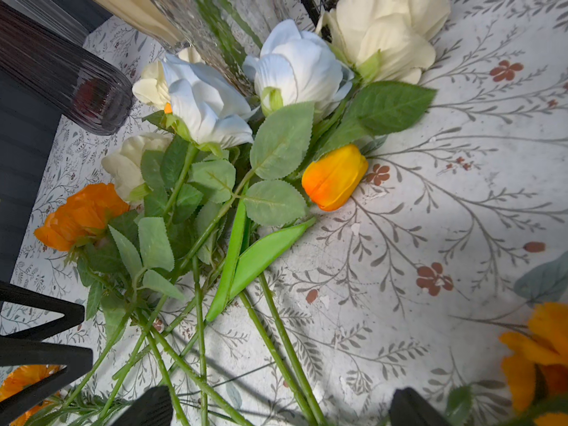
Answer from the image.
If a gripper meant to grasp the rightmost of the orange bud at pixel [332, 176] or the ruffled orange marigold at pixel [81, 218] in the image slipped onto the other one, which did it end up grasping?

the ruffled orange marigold

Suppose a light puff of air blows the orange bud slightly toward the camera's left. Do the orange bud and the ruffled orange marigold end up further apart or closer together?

closer together

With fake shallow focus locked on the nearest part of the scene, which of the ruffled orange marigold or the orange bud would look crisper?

the orange bud

